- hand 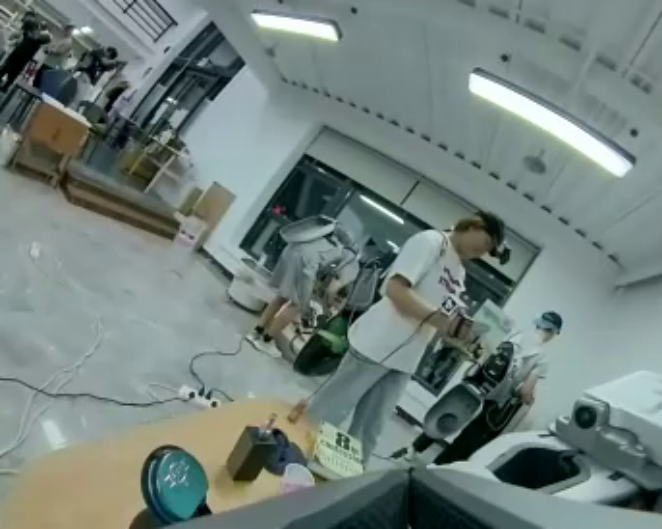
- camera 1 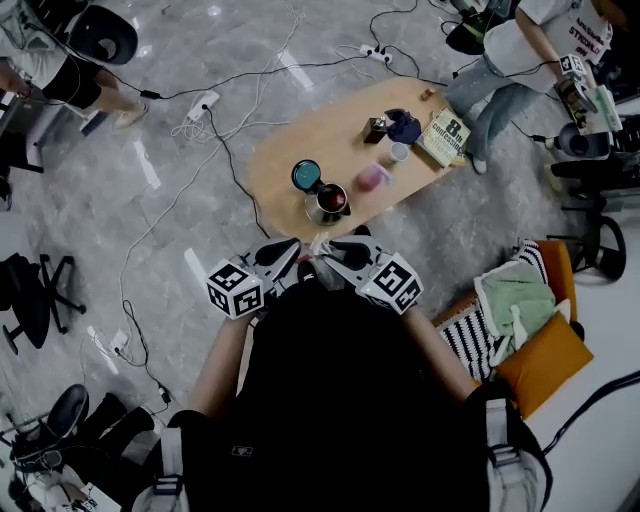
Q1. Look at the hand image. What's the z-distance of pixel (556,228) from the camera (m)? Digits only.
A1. 2.8

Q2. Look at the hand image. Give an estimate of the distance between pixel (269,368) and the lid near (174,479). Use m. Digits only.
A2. 2.2

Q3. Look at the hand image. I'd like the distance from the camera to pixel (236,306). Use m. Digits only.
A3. 3.3

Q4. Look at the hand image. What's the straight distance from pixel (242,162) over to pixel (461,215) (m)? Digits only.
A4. 3.3

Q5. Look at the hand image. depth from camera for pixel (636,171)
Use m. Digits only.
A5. 1.5

